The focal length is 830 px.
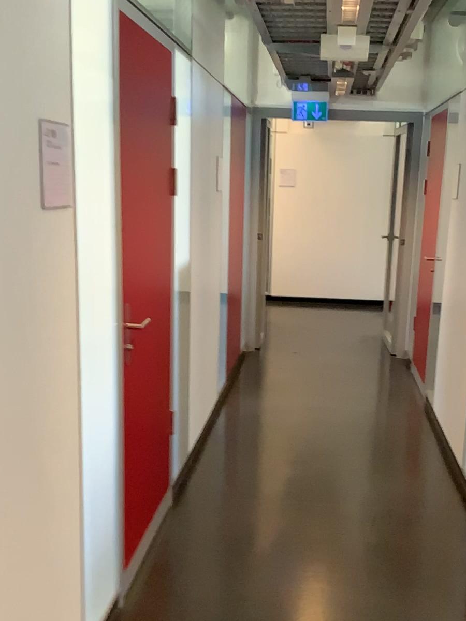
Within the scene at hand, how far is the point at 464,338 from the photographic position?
470 cm

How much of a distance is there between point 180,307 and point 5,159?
86.1 inches

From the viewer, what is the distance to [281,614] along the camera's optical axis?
302cm

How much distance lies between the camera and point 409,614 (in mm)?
3022

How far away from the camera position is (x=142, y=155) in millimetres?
3252

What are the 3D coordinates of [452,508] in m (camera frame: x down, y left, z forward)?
(1.00, -1.10, 4.05)

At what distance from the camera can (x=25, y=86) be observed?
6.37ft

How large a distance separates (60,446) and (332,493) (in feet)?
7.49

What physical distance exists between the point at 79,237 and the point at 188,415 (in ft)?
6.50

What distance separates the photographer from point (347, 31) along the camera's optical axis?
362cm

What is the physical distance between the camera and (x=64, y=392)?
228cm

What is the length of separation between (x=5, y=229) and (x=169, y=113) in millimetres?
1993

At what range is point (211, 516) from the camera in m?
3.93

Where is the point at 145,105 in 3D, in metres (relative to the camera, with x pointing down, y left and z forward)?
(-0.80, 0.34, 3.30)

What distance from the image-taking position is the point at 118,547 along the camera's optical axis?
290 cm

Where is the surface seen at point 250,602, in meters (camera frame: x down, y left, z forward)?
(1.12, -0.07, 3.10)

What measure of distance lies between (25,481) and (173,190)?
2.04m
